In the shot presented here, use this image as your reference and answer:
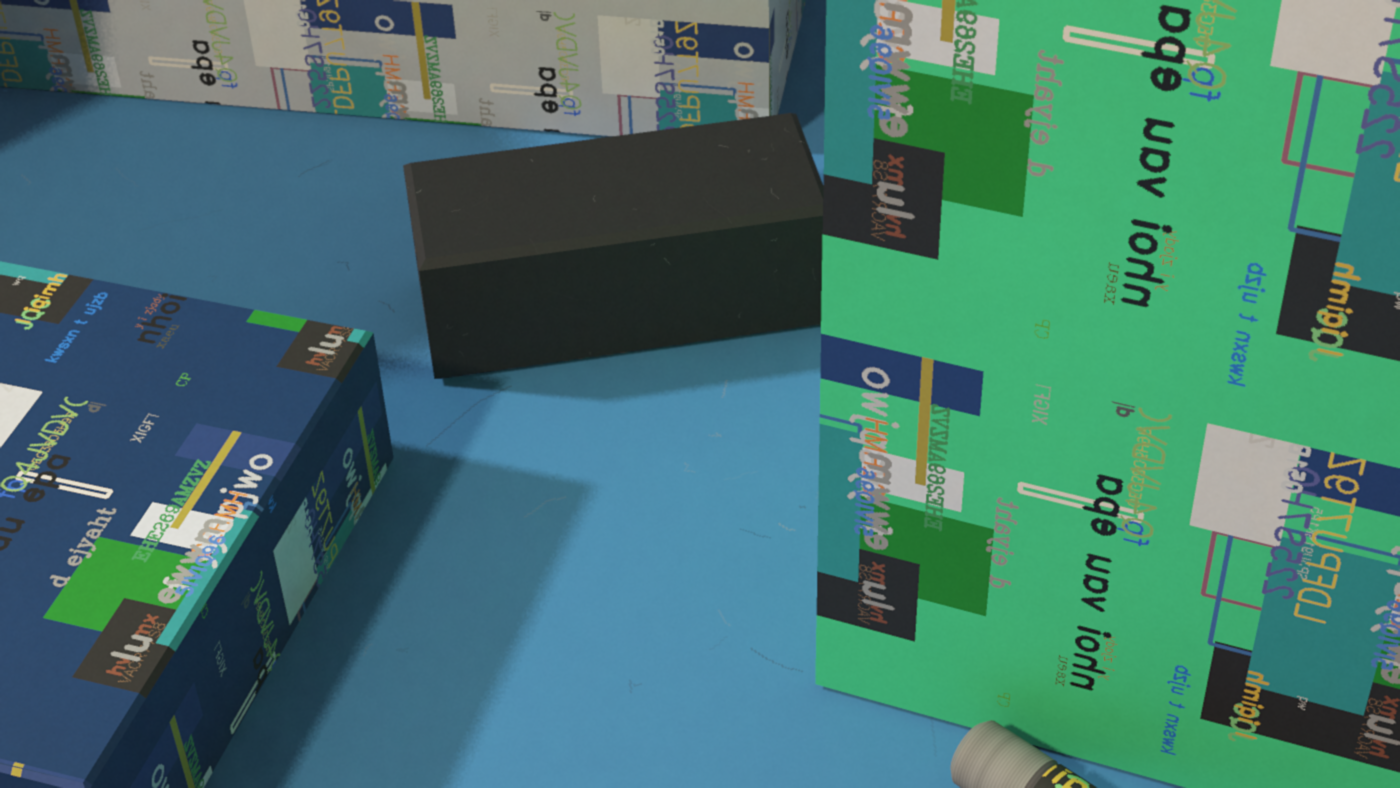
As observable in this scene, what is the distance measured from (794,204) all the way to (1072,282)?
0.353 feet

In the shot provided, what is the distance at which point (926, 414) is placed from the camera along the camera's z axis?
0.27 meters

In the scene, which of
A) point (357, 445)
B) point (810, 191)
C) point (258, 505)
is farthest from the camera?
point (810, 191)

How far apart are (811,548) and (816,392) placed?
34 millimetres

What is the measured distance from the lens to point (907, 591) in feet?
0.96

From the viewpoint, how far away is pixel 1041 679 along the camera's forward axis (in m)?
0.29

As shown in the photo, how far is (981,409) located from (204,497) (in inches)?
4.24

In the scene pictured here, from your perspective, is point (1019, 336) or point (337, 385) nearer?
point (1019, 336)

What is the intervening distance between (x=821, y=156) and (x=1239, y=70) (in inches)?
7.15

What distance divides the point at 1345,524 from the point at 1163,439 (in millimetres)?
23

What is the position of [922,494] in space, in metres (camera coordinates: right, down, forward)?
(0.028, 0.012, 0.281)

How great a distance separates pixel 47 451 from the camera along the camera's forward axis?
1.026 feet

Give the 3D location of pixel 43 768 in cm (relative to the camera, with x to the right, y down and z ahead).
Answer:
(-7.9, 4.5, 27.2)

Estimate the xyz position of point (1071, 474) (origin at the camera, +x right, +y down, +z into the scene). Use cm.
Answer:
(4.4, 1.0, 26.9)

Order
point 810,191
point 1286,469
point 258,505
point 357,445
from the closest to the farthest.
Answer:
point 1286,469 < point 258,505 < point 357,445 < point 810,191

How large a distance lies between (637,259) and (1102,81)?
0.13m

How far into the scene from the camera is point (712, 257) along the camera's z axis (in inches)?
13.96

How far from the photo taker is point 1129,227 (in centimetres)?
24.3

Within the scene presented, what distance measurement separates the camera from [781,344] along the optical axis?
36.7 centimetres

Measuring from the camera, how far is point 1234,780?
294 mm

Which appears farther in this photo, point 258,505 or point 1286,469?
point 258,505

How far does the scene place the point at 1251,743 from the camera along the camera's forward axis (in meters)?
0.29
